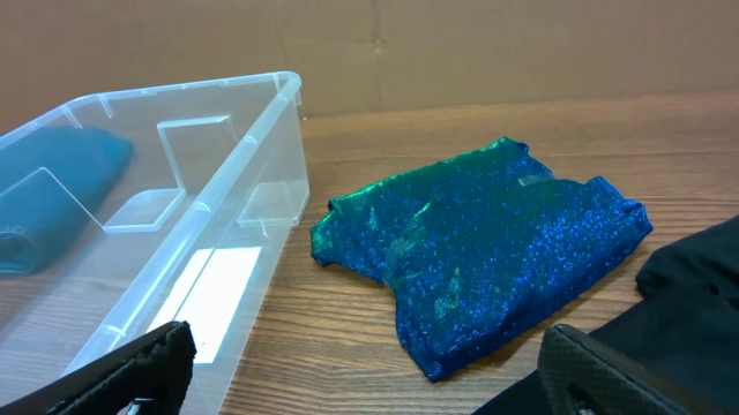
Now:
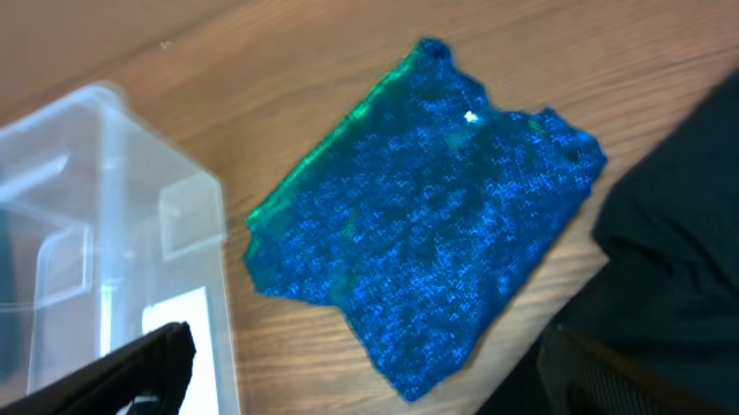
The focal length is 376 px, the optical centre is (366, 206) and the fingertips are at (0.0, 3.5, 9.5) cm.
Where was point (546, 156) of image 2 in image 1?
[600, 201]
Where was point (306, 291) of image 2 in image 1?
[360, 260]
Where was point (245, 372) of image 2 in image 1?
[263, 321]
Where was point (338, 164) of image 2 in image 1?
[426, 178]
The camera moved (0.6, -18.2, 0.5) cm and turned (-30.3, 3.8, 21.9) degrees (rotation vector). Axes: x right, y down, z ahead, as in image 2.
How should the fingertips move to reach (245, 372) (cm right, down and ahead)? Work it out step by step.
Same point in image 1: (263, 321)
Lens distortion: small
With the camera's turn undone = (263, 321) rotated by (30.3, -3.8, -21.9) degrees = (253, 157)
Shift in y = 157 − 372 = -215 px
Pixels from centre = 157 − 206 = -49 px
Depth = (focal length × move down − pixels from centre × move ahead) / shift = (376 × (-18.2) − (-49) × 0.5) / (-215) = (-6843.2 − (-24.5)) / (-215) = -6818.7 / (-215) = 31.7 cm
Right of the camera ≈ -10.3 cm
Down from the camera ≈ 14.2 cm
From the fingertips = (right, down, depth) − fingertips = (-10.3, 14.2, 31.7) − (0.0, 3.5, 9.5) = (-10.3, 10.7, 22.2) cm
Would the fingertips close on that exact spot? no
